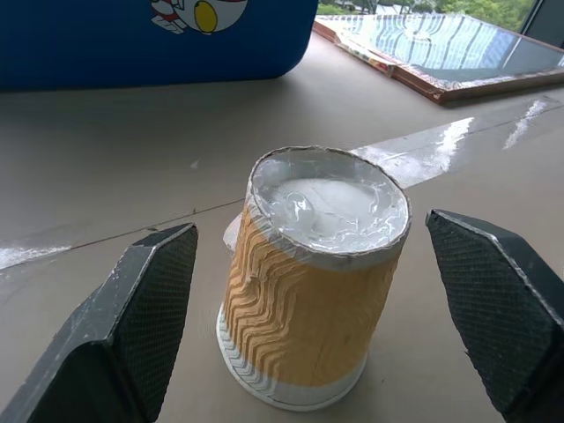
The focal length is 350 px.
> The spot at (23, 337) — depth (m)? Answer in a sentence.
The distance between the lens and the spot at (23, 337) is 0.140 m.
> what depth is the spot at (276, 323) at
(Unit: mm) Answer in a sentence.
From the lens, the spot at (276, 323) is about 113 mm away.
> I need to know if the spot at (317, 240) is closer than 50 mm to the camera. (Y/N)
N
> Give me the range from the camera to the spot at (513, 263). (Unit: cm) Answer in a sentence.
Measured from the camera, the spot at (513, 263) is 6.6 cm away.
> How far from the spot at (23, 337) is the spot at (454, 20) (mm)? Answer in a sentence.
In the real scene, the spot at (454, 20) and the spot at (23, 337) are separated by 855 mm, point to point.
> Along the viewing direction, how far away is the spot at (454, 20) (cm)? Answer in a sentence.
The estimated depth of the spot at (454, 20) from the camera is 70.6 cm.
